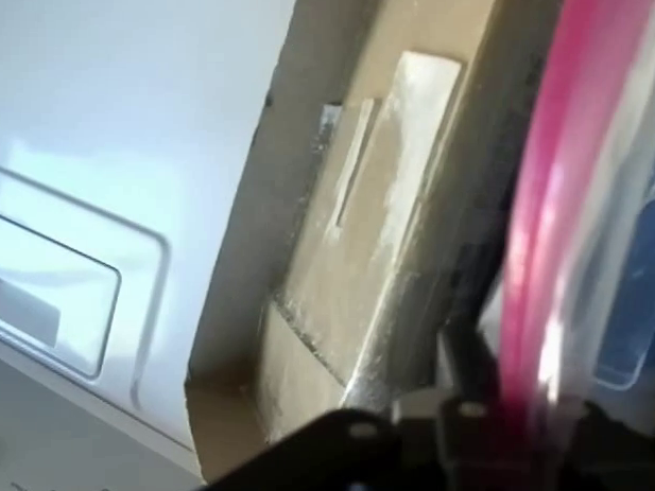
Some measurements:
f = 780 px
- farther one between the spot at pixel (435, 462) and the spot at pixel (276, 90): the spot at pixel (276, 90)
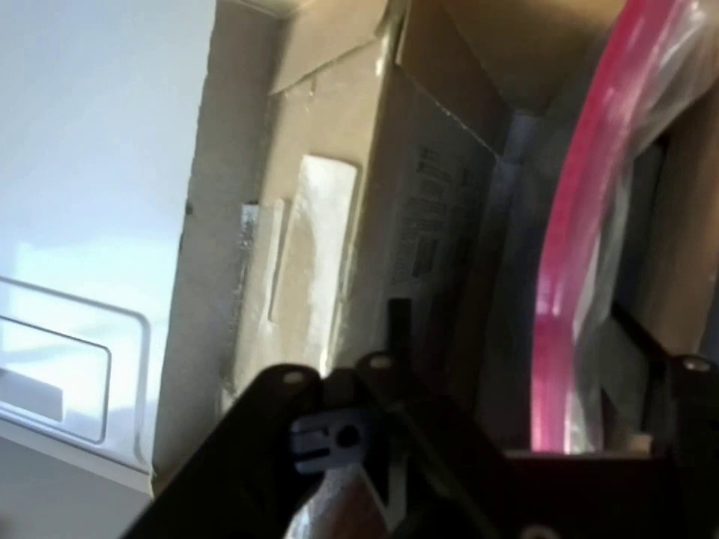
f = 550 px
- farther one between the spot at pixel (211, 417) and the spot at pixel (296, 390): the spot at pixel (211, 417)
